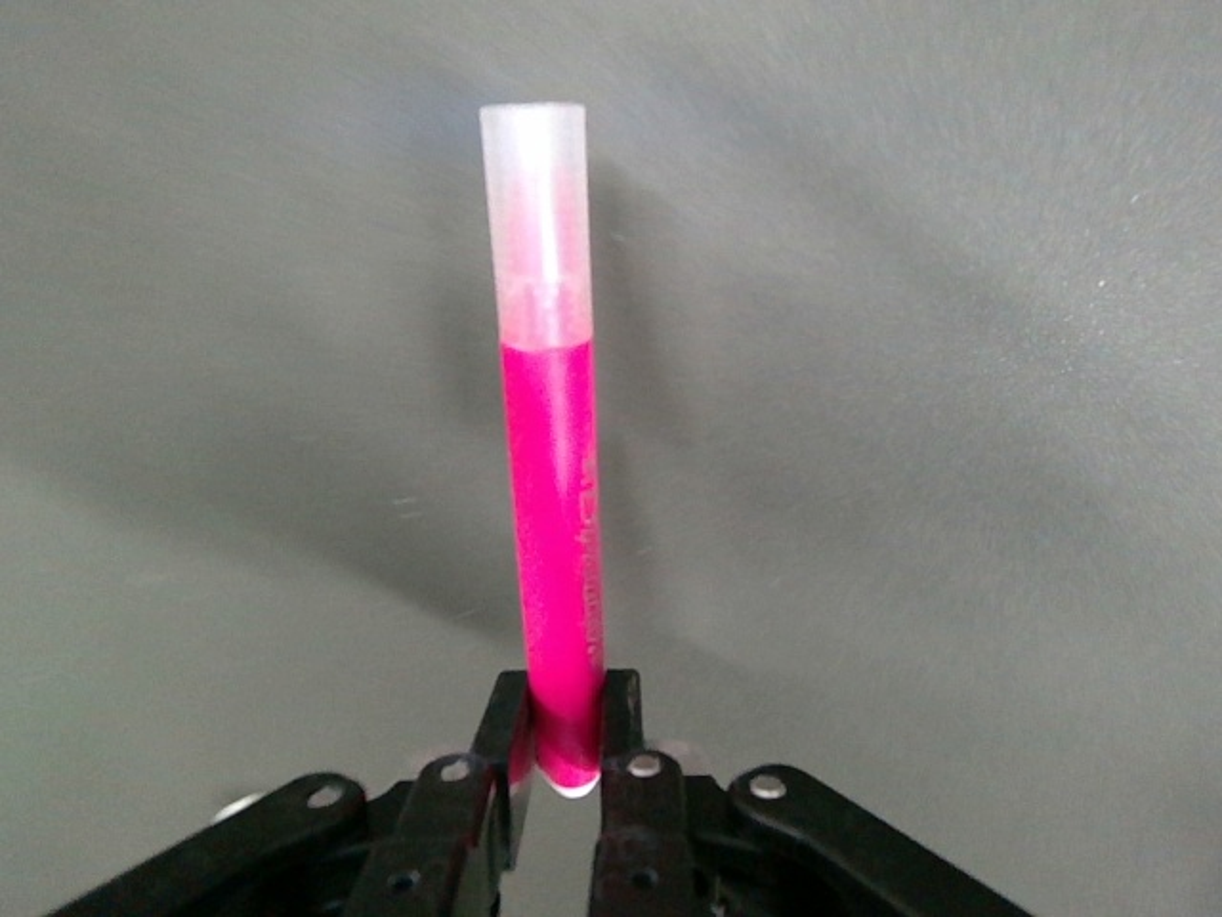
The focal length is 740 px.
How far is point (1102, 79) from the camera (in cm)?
12.8
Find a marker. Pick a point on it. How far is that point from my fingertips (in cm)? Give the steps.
Where the fingertips would meet: pixel (570, 746), depth ≈ 16.4 cm
Marker: pixel (531, 142), depth ≈ 10.6 cm
Ahead = object depth - fingertip depth = 10.6 - 16.4 = -5.8 cm
Right of the fingertips ≈ -0.2 cm
Down from the fingertips ≈ -10.9 cm
Straight-line distance = √(ahead² + right² + down²) = √((-5.8)² + (-0.2)² + (-10.9)²) = 12.3 cm
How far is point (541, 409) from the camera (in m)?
0.121
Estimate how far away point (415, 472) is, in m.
0.179
